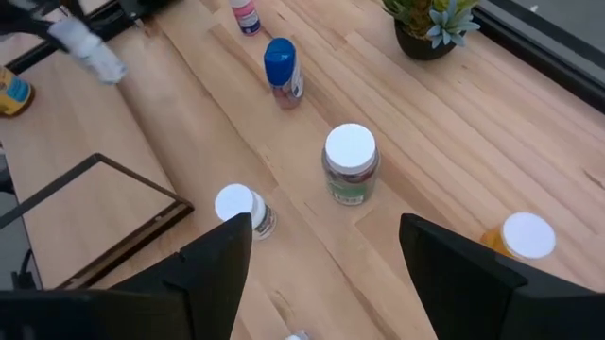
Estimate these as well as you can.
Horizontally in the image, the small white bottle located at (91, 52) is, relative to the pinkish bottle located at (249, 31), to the left.
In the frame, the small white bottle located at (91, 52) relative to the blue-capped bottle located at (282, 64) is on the left.
